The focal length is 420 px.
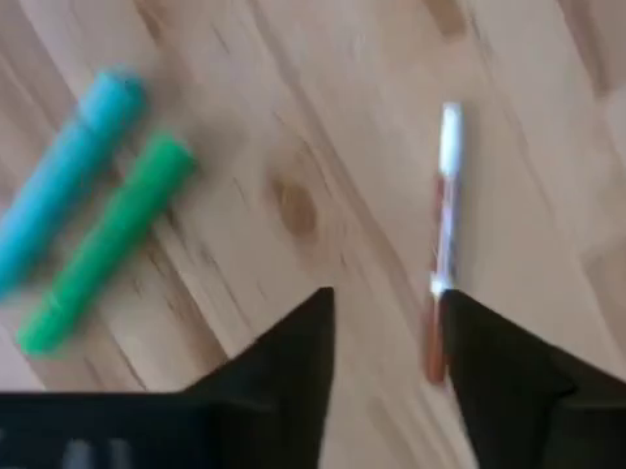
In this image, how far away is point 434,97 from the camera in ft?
0.651

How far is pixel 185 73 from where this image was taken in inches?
7.99

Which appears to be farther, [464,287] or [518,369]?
[464,287]

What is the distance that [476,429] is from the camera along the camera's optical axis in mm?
80

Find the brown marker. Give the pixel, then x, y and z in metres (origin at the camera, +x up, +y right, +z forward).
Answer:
(441,235), at (0.000, 0.064, 0.206)

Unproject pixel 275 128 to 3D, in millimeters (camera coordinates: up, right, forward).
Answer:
(50, -17, 204)

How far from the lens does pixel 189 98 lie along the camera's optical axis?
8.04 inches

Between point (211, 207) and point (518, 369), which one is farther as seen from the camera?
point (211, 207)

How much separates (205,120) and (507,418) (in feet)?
0.595

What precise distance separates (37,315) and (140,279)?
0.053 m

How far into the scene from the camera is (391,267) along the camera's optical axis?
20.9cm

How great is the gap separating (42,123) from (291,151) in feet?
0.378

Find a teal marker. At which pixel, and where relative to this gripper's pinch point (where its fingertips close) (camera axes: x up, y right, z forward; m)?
(56, 181), offset (0.045, -0.140, 0.100)

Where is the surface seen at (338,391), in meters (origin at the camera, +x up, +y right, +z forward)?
(-0.081, 0.013, 0.217)

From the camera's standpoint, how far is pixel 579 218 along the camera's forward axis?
201mm

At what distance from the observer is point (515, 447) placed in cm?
6.5

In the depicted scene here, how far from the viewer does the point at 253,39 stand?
0.656 ft

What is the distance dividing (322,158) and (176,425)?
177mm

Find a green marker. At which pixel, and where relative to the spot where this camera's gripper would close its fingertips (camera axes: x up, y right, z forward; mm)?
(107,244), offset (16, -116, 98)
